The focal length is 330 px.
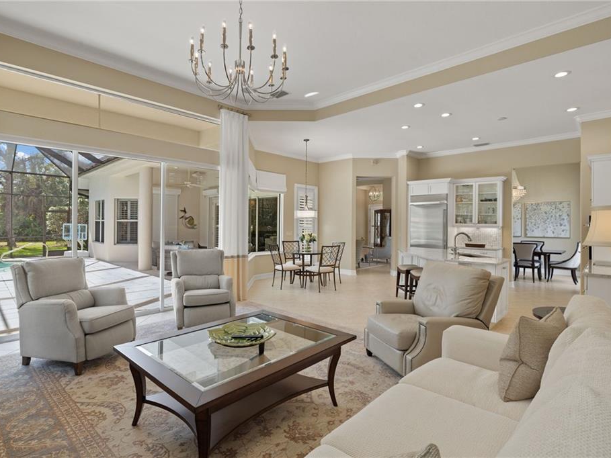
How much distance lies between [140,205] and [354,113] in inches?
143

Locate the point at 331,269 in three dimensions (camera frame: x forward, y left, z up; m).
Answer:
(6.60, -0.50, -0.82)

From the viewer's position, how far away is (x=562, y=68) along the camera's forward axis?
385 centimetres

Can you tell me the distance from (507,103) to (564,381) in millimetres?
5210

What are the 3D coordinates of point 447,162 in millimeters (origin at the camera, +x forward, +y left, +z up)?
(8272, -3536, 1648)

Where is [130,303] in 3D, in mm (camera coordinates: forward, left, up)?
(4629, 2549, -1078)

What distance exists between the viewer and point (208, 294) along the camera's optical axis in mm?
3813

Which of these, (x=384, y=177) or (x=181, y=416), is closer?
(x=181, y=416)

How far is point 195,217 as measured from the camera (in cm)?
540

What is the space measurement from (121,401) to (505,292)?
15.3ft

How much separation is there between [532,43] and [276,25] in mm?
2750

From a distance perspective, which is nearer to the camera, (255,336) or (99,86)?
(255,336)

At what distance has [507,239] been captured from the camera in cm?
732

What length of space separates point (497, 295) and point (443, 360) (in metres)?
1.12

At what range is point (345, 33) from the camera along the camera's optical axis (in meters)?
3.51

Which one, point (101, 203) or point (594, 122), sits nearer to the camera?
point (101, 203)

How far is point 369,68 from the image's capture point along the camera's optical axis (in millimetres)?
4322

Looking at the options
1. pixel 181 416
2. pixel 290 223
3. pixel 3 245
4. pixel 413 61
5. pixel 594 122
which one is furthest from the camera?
pixel 290 223

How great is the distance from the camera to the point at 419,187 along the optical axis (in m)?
8.18

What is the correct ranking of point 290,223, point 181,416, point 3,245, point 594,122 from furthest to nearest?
point 290,223
point 594,122
point 3,245
point 181,416

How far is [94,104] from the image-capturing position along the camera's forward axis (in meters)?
4.10

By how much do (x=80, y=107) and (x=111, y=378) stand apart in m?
3.32

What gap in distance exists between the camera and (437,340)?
256cm
